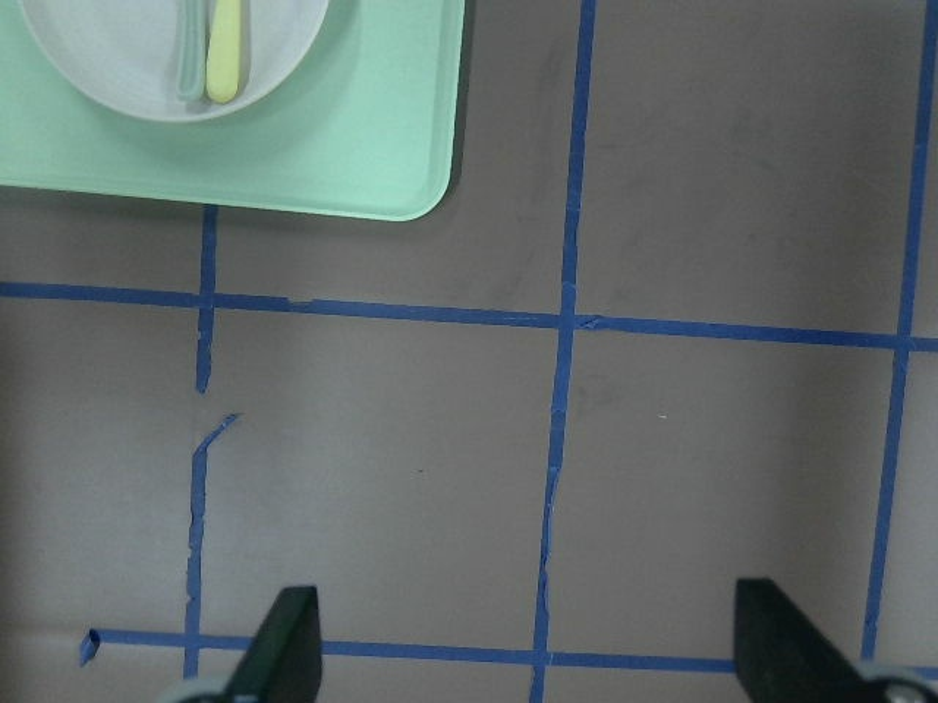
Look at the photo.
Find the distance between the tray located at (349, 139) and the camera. approx. 45.4 centimetres
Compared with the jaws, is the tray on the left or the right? left
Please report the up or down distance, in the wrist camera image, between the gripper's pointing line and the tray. 16.9 centimetres up
